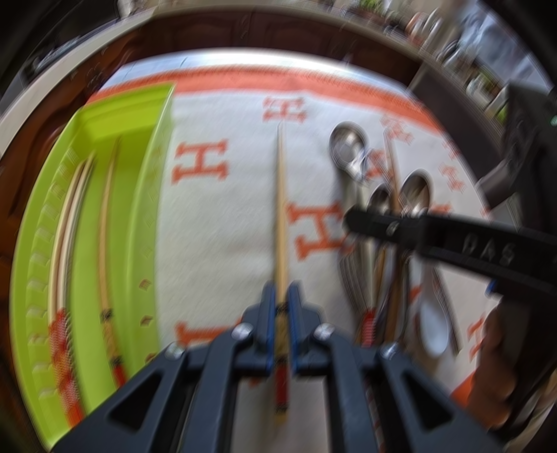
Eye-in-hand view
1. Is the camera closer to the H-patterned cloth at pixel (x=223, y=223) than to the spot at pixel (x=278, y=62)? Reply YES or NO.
YES.
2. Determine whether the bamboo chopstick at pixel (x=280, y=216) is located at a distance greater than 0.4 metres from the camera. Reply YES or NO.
NO.
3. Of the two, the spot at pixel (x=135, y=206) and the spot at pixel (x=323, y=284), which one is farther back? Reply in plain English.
The spot at pixel (x=323, y=284) is more distant.
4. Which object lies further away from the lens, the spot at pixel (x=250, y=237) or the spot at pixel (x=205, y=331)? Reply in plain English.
The spot at pixel (x=250, y=237), by depth.
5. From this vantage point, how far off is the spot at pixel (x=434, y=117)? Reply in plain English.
Looks like 0.596 metres.
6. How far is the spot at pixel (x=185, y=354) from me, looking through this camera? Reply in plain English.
Estimated at 0.062 metres.
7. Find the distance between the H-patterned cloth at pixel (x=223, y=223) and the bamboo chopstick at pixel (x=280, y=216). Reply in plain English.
I get 0.041 metres.
